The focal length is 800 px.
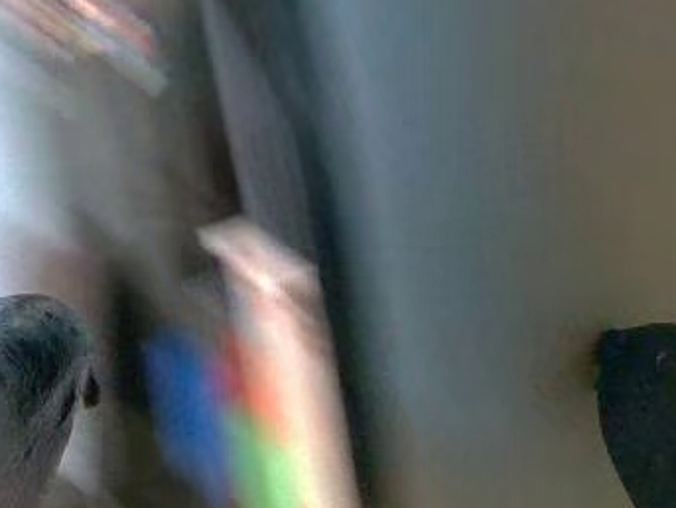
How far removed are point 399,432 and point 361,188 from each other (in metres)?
0.030

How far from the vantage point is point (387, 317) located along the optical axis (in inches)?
3.74

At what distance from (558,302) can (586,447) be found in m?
0.019

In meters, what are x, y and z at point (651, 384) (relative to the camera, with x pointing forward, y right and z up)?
(0.087, 0.033, -0.014)

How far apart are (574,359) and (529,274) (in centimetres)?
1.2

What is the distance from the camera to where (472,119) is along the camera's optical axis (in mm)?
92

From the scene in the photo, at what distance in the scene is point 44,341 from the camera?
0.087 metres

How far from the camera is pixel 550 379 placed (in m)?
0.100

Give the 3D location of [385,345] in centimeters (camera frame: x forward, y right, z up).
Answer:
(9.5, 0.6, -1.1)

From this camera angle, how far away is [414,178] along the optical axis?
0.093m

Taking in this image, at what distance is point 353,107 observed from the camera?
0.089 m

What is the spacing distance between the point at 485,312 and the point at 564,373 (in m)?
0.013

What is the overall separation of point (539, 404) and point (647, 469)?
0.014 meters

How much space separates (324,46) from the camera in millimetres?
87

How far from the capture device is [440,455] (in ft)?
0.318

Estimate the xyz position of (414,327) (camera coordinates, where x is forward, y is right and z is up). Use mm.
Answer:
(96, 9, -9)

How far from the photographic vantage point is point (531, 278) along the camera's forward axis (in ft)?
0.319

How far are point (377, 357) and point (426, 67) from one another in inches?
1.34
